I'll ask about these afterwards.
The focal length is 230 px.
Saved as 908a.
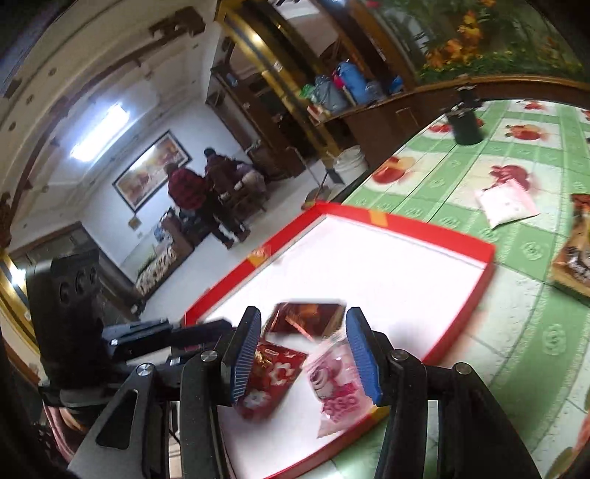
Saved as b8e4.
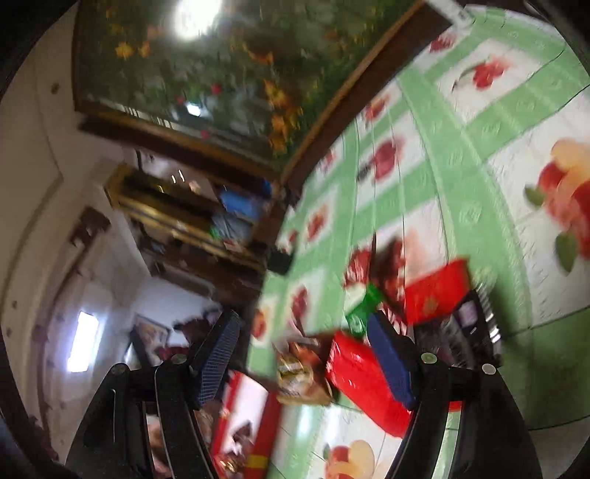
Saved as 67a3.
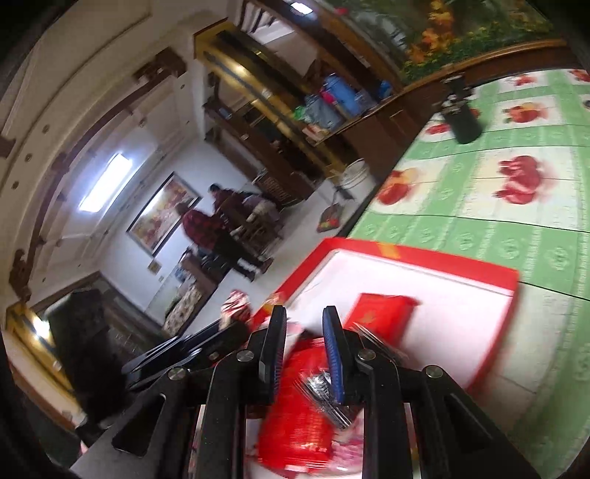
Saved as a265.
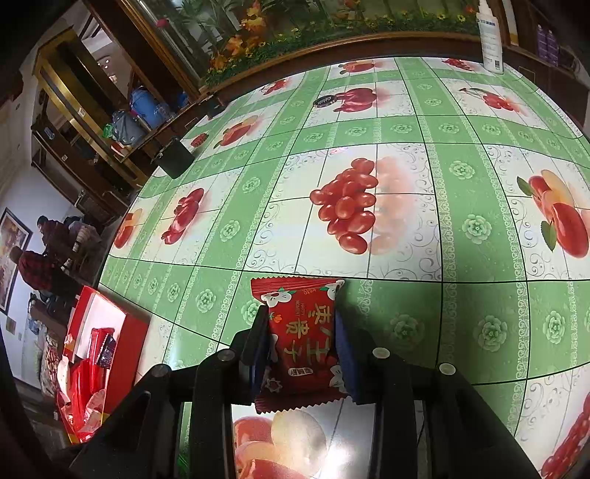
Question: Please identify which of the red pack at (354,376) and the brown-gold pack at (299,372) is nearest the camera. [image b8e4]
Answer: Closer: the red pack

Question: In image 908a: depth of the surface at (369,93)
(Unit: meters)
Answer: Estimated at 1.22 meters.

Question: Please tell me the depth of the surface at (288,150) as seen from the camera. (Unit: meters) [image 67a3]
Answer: Maybe 3.79 meters.

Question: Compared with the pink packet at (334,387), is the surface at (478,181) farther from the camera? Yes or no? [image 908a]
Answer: yes

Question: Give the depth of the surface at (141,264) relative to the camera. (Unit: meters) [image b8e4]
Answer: About 4.18 meters from the camera.

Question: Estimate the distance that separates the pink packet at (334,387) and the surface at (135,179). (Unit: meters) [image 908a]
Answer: Straight line: 5.39 meters.

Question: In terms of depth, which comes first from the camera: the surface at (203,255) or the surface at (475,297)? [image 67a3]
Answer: The surface at (475,297) is closest.

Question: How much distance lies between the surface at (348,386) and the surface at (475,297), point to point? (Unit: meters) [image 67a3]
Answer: Somewhere around 0.13 meters.

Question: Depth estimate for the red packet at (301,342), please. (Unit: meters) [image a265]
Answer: 0.10 meters or so.

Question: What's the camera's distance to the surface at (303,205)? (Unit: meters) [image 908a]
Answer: It's 2.46 meters away.

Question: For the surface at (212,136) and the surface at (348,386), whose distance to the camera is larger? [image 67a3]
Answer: Probably the surface at (212,136).

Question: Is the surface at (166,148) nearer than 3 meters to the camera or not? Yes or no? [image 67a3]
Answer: no

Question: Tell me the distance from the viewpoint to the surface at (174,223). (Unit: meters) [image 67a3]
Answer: The depth is 4.45 meters.

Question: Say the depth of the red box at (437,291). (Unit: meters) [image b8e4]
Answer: 0.13 meters or so.

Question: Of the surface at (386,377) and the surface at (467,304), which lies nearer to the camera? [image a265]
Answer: The surface at (386,377) is closer to the camera.

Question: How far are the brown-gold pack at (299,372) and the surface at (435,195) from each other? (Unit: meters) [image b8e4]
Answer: Roughly 0.23 meters.

